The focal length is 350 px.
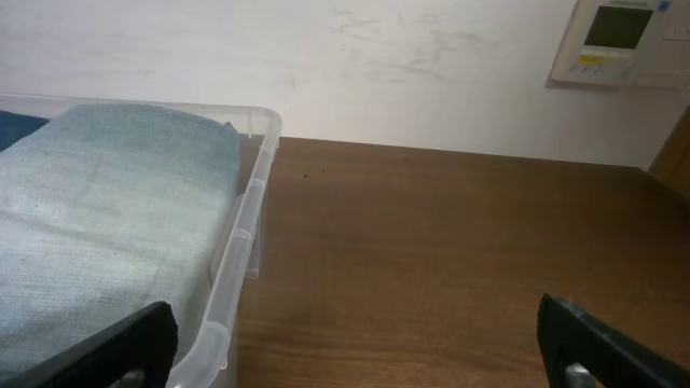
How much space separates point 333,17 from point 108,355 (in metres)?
0.553

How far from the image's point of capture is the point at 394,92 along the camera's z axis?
58.3 centimetres

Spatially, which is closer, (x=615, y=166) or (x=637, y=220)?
(x=637, y=220)

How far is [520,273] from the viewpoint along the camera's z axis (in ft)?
1.219

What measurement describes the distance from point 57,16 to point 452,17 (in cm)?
60.3

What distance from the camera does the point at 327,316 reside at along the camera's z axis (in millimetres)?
302

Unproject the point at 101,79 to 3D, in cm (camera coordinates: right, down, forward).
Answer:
(-39.8, -18.9, 57.5)

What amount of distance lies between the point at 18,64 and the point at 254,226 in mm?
654

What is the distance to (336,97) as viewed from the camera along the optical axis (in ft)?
1.935

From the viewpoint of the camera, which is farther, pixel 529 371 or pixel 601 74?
pixel 601 74

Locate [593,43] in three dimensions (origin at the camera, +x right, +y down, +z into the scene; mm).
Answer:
(383, -227, 526)

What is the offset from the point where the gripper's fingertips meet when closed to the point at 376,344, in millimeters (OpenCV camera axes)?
(29, 88, 188)

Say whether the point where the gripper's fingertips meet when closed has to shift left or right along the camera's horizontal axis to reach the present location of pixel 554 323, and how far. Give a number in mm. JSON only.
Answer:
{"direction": "right", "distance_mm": 50}

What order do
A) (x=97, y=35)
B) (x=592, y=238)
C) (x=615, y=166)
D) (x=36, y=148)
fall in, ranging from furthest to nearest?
(x=615, y=166) → (x=97, y=35) → (x=592, y=238) → (x=36, y=148)

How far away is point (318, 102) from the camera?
23.40 inches

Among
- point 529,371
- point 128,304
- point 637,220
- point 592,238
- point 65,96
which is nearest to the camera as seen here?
point 128,304

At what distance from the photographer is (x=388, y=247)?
1.275ft

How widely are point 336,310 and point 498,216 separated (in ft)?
0.900

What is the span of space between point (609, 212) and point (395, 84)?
1.215ft

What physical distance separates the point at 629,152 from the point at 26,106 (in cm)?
86.1

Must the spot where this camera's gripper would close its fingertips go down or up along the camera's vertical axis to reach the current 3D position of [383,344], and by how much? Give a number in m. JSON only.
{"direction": "down", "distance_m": 0.088}

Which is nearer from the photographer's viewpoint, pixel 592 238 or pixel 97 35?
pixel 592 238

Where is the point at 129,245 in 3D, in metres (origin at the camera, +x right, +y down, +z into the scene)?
(-0.118, 0.029, 0.194)

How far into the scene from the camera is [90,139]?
234 millimetres

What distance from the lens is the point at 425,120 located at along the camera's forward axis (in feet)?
1.989

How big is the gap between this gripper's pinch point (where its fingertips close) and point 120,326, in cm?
5.2

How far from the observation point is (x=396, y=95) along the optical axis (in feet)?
1.923
